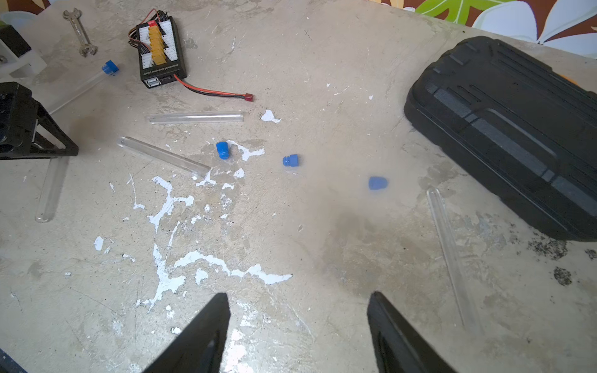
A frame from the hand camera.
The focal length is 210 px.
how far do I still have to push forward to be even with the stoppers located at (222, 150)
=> 8.6 in
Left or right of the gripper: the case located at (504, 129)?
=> right
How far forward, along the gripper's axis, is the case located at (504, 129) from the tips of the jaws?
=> 6.6 in
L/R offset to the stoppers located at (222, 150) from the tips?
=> left by 4.2 in
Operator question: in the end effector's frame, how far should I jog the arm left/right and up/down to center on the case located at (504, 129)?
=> right by 8.8 in; up by 1.5 in
